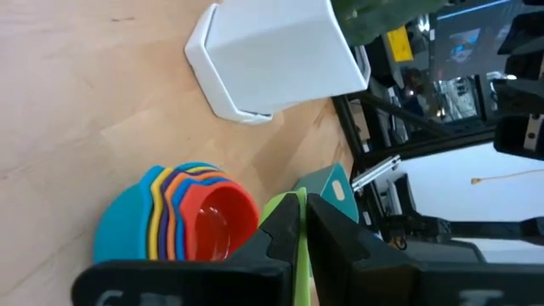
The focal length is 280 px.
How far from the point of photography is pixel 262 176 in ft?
1.086

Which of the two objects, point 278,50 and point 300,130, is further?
point 300,130

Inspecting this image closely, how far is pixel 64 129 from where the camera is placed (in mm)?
156

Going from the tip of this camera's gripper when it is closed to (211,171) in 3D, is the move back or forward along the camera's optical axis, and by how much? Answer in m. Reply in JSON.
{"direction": "forward", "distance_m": 0.056}

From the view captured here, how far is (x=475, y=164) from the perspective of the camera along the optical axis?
325.3 centimetres

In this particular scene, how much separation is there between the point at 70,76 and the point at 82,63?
0.52 inches

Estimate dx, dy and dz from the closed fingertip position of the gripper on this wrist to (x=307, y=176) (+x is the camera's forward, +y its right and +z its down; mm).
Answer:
(284, 37, 10)

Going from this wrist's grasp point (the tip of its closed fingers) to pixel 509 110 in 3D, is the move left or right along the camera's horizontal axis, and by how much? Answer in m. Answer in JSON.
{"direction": "right", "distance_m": 0.235}

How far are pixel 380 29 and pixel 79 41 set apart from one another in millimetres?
230

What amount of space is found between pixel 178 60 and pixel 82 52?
0.086 meters

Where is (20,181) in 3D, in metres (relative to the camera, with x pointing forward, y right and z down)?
(0.135, -0.125, 0.012)

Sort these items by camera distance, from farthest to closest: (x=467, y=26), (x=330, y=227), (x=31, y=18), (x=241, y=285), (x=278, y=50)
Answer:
(x=467, y=26) → (x=278, y=50) → (x=31, y=18) → (x=330, y=227) → (x=241, y=285)

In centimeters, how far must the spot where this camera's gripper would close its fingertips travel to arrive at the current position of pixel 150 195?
7.5

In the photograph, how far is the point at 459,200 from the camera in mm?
3330

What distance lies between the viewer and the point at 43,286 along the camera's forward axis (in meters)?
0.132

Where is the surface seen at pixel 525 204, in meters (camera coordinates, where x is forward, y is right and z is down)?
(3.014, 2.783, 0.534)

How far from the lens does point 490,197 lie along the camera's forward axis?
3177 millimetres

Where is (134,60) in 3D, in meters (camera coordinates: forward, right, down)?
(0.209, -0.107, -0.073)

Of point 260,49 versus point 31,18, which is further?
point 260,49

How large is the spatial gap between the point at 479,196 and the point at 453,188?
27.8 centimetres

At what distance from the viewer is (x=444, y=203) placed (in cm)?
340.8

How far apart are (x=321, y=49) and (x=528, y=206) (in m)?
3.985

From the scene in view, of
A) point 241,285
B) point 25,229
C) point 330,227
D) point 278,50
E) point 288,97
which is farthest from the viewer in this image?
point 288,97

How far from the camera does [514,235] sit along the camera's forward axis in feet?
2.337

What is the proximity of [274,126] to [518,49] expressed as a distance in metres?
0.267

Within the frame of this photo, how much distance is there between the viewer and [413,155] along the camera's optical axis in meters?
0.706

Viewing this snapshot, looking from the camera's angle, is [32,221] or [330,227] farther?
[32,221]
